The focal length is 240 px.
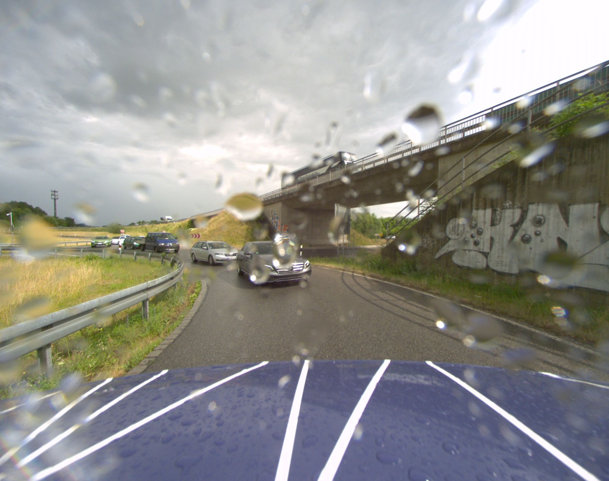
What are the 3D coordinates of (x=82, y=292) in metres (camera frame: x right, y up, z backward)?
(-7.38, -1.72, -7.96)

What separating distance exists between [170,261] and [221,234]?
20753 mm

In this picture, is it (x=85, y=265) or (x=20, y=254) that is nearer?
(x=85, y=265)

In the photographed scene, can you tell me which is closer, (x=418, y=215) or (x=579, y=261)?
(x=579, y=261)

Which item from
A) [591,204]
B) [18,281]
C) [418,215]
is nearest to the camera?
[591,204]

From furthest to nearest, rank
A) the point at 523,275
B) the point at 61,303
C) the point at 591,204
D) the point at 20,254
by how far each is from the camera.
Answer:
the point at 20,254
the point at 61,303
the point at 523,275
the point at 591,204

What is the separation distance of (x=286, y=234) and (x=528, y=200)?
89.1ft

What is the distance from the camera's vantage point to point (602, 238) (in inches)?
180

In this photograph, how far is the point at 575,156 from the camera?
5001 millimetres

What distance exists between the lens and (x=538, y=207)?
18.5 feet

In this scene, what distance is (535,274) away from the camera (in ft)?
18.7

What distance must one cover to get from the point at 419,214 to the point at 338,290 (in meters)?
5.33

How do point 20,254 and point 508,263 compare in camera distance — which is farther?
point 20,254

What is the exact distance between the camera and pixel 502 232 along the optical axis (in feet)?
21.1

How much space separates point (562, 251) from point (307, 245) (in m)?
23.2

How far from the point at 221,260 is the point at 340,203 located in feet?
54.7

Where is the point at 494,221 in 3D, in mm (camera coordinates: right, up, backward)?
(5432, 545, -6701)

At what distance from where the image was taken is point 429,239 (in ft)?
29.4

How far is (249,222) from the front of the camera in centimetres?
3314

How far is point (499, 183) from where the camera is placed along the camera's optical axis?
6556mm

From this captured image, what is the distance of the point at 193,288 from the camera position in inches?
341

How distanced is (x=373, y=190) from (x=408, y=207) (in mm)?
9868

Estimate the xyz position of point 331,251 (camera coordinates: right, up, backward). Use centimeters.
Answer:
(272, -112, -2388)
